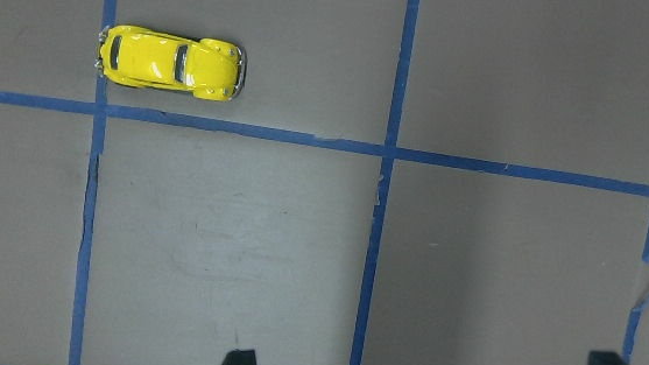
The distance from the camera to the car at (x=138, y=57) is 0.41 meters.
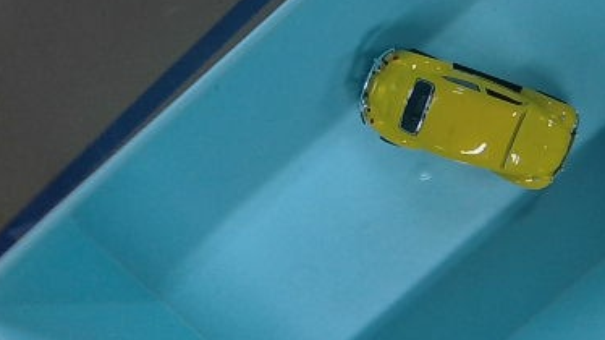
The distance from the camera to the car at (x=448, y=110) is 0.35 meters.
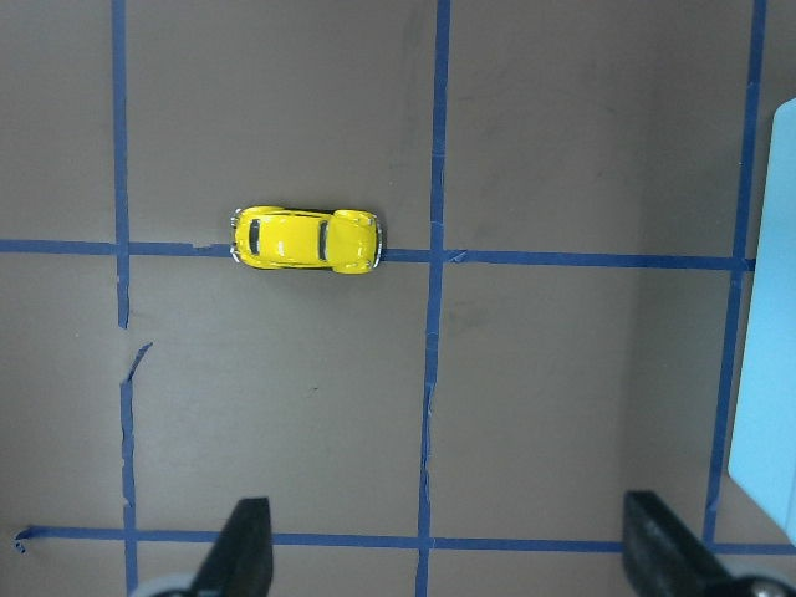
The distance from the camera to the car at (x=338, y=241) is 0.42 meters.
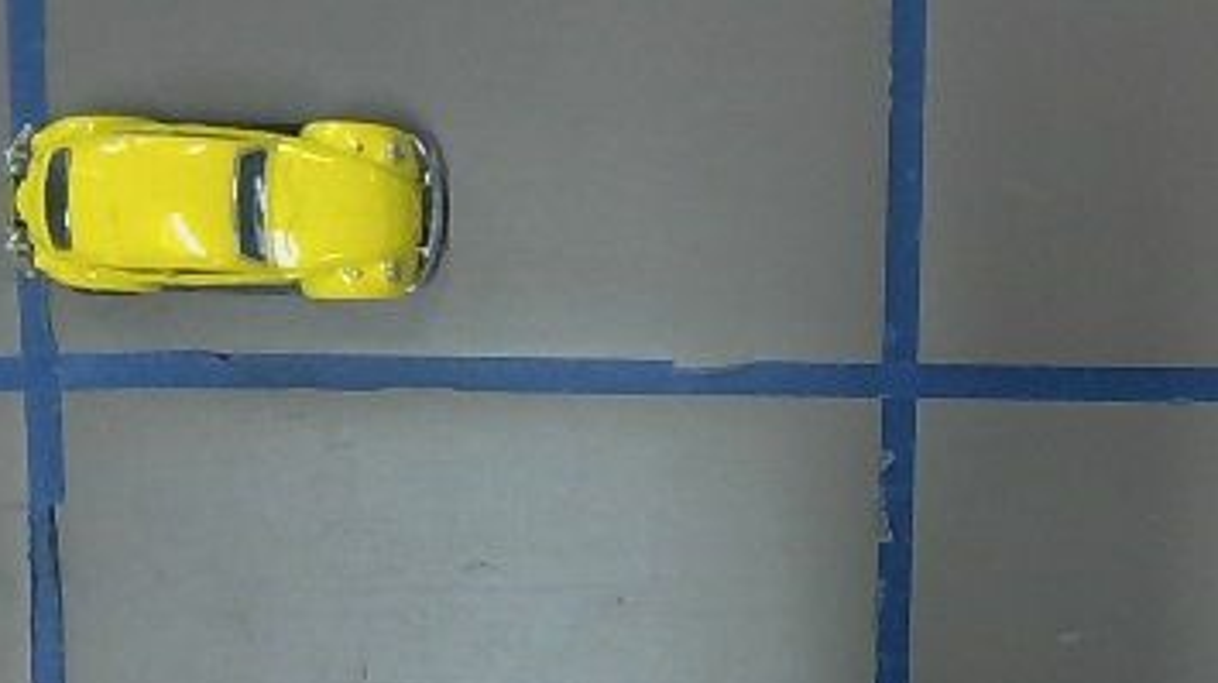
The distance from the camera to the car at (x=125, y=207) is 0.41 meters.
